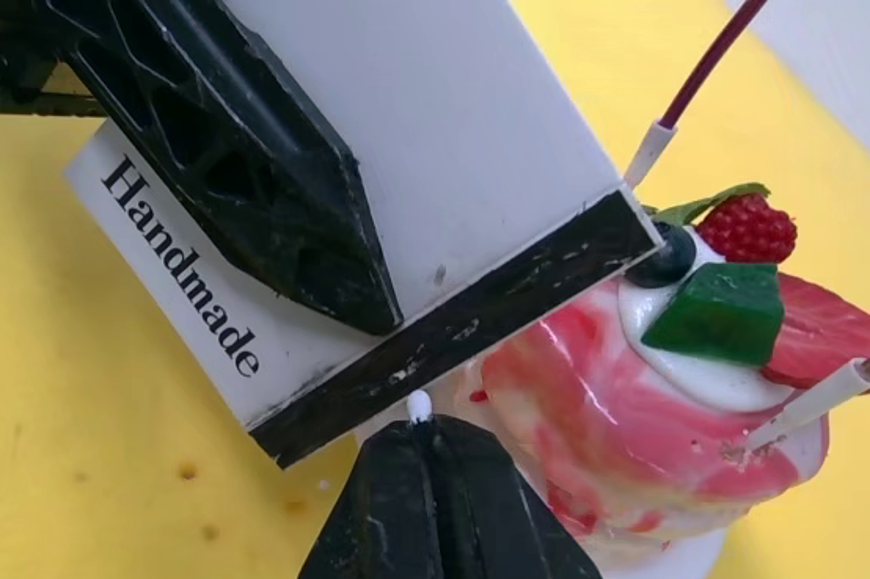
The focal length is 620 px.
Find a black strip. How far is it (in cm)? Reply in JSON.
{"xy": [606, 236], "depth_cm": 9.2}
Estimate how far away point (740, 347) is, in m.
0.12
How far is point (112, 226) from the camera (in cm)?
12.0
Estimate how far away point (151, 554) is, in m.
0.15
